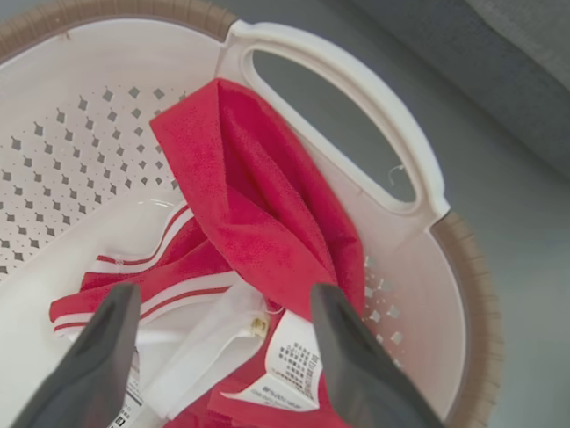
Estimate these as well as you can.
Input: What is the depth value of the point at (x=443, y=30), in millimetres?
Output: The camera is 286 millimeters from the point at (x=443, y=30).
Input: Where along the depth axis is the clothing seen at (x=254, y=195), counting from the camera, in millimetres?
Output: Roughly 187 millimeters from the viewpoint.
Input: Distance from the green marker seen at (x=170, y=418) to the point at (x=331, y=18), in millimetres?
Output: I can't see the green marker here.
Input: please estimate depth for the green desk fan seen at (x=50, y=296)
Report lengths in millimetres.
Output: I can't see the green desk fan here.
